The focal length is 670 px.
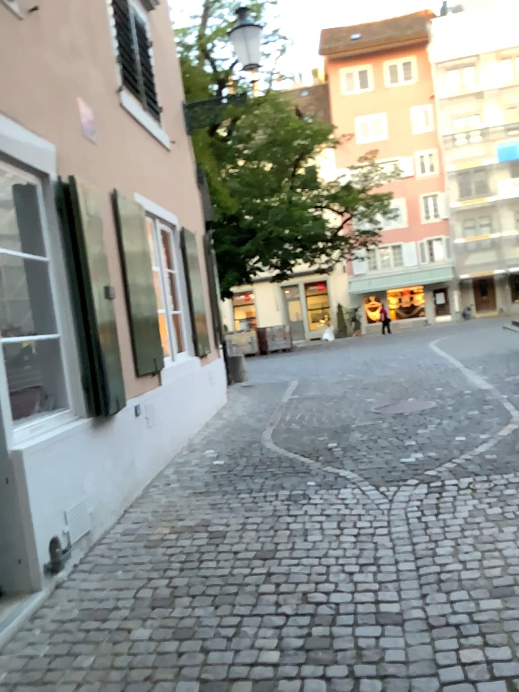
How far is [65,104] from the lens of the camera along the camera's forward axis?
4.51 meters

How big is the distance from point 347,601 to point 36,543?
5.11ft

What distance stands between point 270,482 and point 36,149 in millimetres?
2775

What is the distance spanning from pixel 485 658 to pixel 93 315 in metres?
3.02

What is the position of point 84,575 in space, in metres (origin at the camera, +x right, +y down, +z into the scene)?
(-0.92, 1.21, 3.52)

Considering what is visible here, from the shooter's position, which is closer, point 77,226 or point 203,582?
point 203,582

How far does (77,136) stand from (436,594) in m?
3.73

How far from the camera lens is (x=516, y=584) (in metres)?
2.88

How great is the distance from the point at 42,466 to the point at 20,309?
103 centimetres

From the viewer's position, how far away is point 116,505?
4.54m

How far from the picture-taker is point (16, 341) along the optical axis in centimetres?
401

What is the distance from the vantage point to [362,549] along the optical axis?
351 centimetres

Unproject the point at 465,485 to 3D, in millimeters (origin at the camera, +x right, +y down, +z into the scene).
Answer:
(1334, 905, 4323)

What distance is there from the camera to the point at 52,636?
2886 millimetres

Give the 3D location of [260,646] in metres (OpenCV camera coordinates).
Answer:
(0.00, 1.19, 2.64)

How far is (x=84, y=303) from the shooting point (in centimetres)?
424

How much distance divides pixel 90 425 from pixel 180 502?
0.92 metres

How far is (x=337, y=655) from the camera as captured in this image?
2.52 m

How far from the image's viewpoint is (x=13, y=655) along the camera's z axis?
2.75 m
